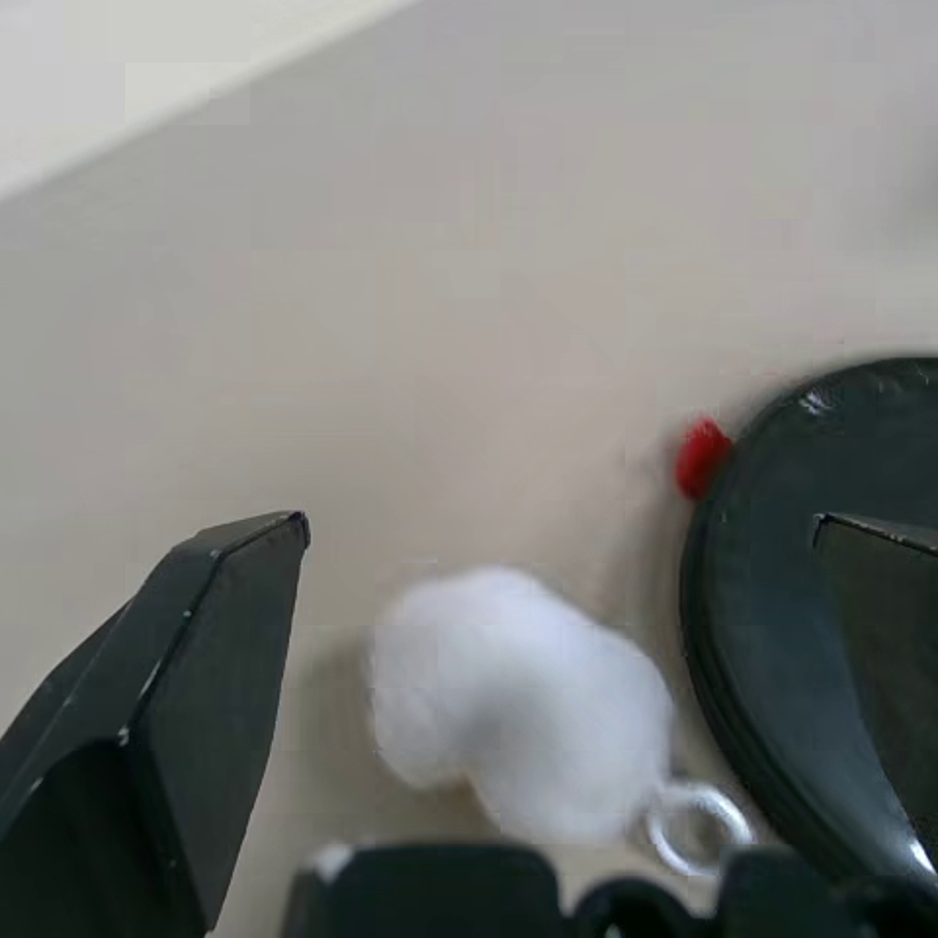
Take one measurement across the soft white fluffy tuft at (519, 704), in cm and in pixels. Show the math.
Actual size ≈ 4.7 cm
Edge pixels: (476, 791), (570, 604)
Size in pixels = √((570 - 476)² + (791 - 604)²) = 209 px
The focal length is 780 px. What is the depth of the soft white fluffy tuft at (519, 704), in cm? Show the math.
Depth = focal length × actual size / size in pixels = 780 × 4.7 / 209 = 17.5 cm
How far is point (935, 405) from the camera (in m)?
0.231
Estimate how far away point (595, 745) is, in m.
0.166
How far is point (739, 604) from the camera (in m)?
0.193
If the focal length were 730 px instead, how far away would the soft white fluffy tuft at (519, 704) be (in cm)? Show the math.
Depth = focal length × actual size / size in pixels = 730 × 4.7 / 209 = 16.4 cm
